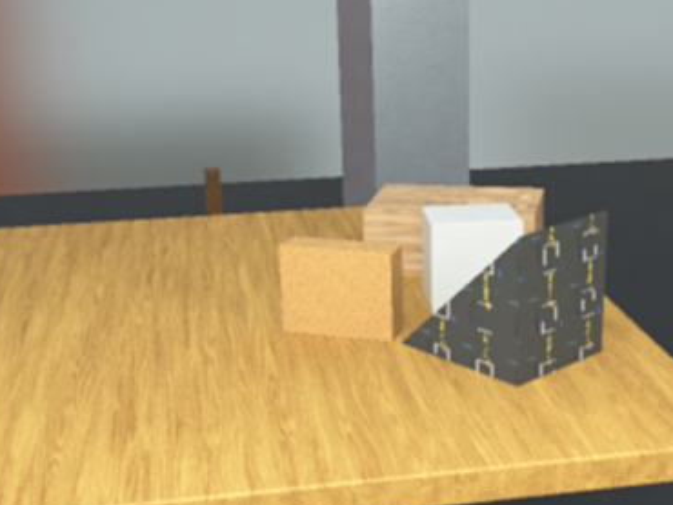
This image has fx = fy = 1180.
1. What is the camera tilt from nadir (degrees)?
about 73 degrees
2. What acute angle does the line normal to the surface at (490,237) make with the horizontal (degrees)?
about 0 degrees
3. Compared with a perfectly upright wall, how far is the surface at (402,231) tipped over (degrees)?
about 0 degrees
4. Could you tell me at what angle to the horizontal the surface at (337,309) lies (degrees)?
about 90 degrees
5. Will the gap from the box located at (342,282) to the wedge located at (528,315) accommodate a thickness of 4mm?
yes
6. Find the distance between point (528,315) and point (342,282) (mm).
about 206mm
